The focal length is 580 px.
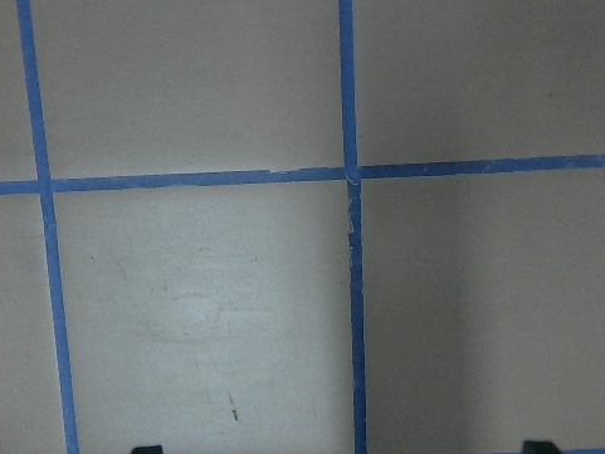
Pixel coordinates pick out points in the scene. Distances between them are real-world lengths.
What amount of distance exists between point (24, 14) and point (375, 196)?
0.979 feet

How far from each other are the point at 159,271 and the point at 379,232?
0.581ft

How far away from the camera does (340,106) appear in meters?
0.445

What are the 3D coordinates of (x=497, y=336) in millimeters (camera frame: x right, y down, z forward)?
(156, 88, 466)

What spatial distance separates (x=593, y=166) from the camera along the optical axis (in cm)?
44.8

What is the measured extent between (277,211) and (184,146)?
8.7cm

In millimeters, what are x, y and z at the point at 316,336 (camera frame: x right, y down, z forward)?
(11, 88, 468)

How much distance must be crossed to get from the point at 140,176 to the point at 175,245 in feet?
0.198

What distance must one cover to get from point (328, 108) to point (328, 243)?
4.06 inches

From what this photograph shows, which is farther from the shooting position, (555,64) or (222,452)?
(222,452)

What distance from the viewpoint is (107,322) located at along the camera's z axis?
1.539ft

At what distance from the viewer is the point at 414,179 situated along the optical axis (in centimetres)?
45.1

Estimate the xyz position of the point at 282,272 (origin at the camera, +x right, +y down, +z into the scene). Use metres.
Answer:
(-0.016, 0.036, 0.462)

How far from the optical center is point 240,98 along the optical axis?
0.445 metres

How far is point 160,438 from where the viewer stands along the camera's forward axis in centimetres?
48.1

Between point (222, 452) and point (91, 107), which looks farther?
point (222, 452)

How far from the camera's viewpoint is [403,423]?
0.477 metres

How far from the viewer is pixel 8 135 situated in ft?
1.480

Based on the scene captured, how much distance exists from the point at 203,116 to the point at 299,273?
0.469ft

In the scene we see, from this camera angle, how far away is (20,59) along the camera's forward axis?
17.47 inches
